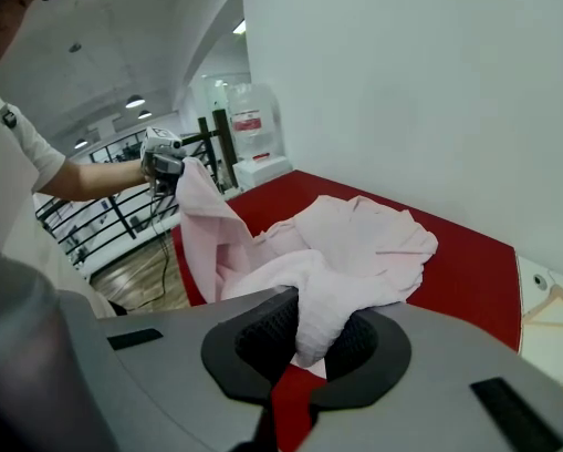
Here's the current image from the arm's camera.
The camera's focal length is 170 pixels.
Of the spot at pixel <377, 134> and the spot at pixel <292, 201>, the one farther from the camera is the spot at pixel <292, 201>.
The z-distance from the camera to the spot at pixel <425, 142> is fifteen inches.
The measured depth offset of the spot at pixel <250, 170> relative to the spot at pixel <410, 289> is twenty-four inches.
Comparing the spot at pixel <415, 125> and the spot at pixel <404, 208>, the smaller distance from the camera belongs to the spot at pixel <415, 125>.
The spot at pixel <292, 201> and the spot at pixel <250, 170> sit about fourteen inches from each other.
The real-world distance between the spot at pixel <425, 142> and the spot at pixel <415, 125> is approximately three inches.
